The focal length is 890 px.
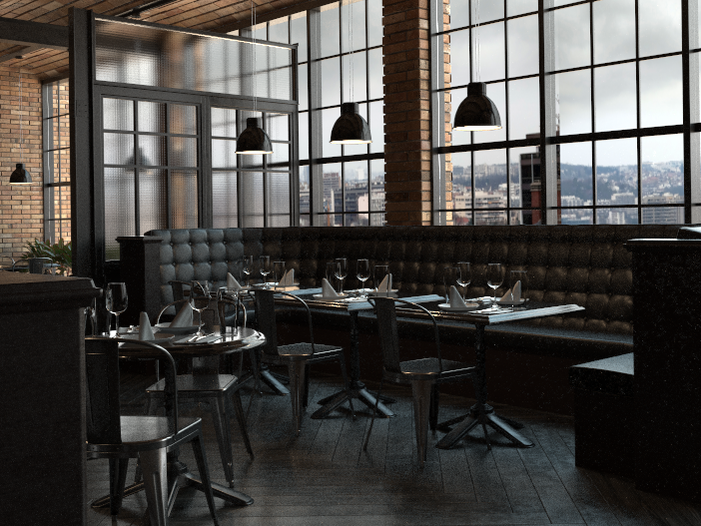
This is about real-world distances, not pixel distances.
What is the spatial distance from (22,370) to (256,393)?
4885 mm

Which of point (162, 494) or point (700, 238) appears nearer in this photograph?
point (162, 494)

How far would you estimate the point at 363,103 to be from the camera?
8562mm

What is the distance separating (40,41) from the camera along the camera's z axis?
996cm

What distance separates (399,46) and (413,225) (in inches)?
63.6

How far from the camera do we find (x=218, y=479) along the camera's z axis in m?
4.45

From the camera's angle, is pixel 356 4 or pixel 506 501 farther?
pixel 356 4

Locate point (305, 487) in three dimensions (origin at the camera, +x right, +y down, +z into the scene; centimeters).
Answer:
(-21, 106, 427)

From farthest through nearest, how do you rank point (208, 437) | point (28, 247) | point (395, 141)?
point (28, 247), point (395, 141), point (208, 437)

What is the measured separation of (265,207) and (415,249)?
2.16m

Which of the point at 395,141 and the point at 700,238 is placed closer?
the point at 700,238

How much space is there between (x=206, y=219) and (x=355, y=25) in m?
2.38

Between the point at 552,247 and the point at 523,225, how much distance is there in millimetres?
335

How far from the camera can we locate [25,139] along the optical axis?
546 inches

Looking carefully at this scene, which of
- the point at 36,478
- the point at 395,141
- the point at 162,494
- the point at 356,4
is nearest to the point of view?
the point at 36,478

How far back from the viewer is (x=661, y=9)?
6145 mm

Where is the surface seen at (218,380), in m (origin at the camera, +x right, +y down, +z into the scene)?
(-0.67, 0.59, 4.58)

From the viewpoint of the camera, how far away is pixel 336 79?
8863 mm

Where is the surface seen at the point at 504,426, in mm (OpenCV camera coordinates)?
(870, 921, 4990)

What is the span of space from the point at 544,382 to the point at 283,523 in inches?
98.3

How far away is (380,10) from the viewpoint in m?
8.33

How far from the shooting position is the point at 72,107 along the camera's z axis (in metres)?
7.56

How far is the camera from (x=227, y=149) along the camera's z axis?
8591mm
